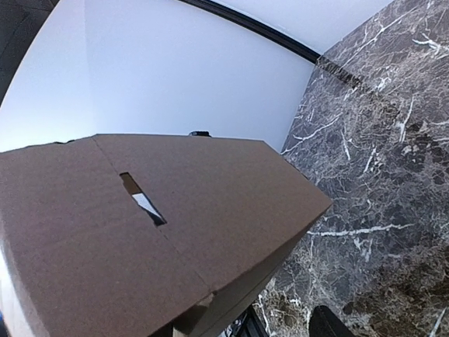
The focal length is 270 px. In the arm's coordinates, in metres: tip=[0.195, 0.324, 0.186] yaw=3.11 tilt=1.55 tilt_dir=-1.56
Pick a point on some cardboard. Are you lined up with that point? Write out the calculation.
Cardboard: pixel (97, 277)
Spot straight below the gripper: (242, 319)
Offset right in the picture ≈ 0.014 m, after correcting for the viewing angle (in raw pixels, the point is left of the landing spot)
Offset up in the picture ≈ -0.014 m, after correcting for the viewing angle (in raw pixels, the point is above the landing spot)
Picture right, in the arm's axes = (cos(yaw), sin(yaw)) = (cos(3.11), sin(3.11)) = (-1.000, 0.032)
Picture up, in the arm's axes = (-sin(yaw), cos(yaw)) = (-0.032, -1.000)
Move = offset right × picture right + offset up × picture up = 0.014 × (-1.000, 0.032) + (-0.014) × (-0.032, -1.000) = (-0.014, 0.014) m
New position = tip + move = (0.195, 0.324) + (-0.014, 0.014) = (0.181, 0.338) m
Distance to move = √((-0.014)² + 0.014²) = 0.01980 m
Lined up (within 0.02 m)? 0.01980 < 0.02, so yes
